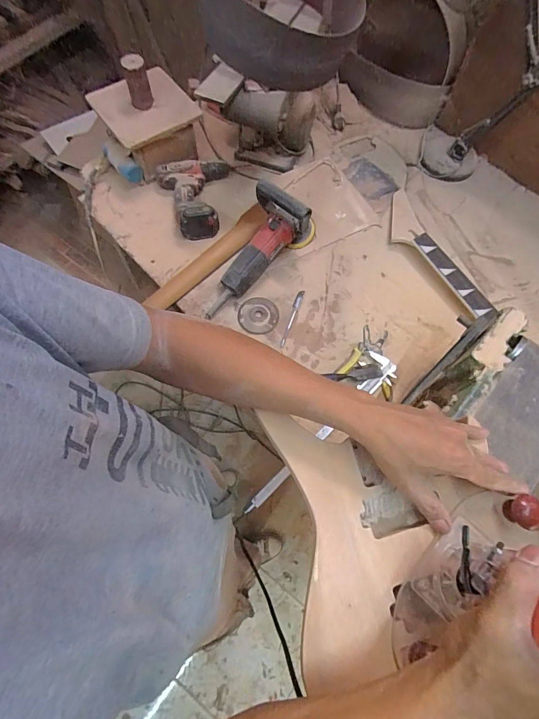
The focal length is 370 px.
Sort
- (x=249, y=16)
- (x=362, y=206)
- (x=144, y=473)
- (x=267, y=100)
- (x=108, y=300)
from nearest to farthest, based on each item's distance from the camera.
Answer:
(x=108, y=300) < (x=144, y=473) < (x=249, y=16) < (x=267, y=100) < (x=362, y=206)

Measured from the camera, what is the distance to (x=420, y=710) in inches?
9.92

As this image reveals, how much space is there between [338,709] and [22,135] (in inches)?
82.09

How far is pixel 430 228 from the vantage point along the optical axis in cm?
87.5

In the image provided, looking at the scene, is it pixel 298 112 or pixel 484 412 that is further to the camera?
pixel 298 112

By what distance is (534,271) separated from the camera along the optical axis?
84.8 centimetres

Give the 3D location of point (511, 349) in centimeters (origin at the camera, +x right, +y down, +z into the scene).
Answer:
(33.4, -1.3, 50.5)

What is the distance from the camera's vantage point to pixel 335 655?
0.335m

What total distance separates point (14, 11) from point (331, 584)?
2025mm

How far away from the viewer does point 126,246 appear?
85.7cm

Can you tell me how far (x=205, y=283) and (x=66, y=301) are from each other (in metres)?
0.539

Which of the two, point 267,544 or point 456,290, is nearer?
point 456,290

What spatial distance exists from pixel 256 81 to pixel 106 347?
2.038ft

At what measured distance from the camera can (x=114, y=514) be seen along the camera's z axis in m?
0.286

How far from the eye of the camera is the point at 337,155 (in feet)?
3.178

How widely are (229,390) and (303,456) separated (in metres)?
0.112

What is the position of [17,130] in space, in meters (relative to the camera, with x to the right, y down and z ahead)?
(-1.059, -0.961, 1.539)

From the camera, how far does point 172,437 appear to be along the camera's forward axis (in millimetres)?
426

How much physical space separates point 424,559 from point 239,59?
816 millimetres

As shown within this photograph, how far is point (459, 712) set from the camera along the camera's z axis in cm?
24.7

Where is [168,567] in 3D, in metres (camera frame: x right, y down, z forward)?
(-0.099, 0.203, 0.358)

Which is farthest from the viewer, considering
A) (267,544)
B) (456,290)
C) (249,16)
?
(267,544)

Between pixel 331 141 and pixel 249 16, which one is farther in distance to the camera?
pixel 331 141
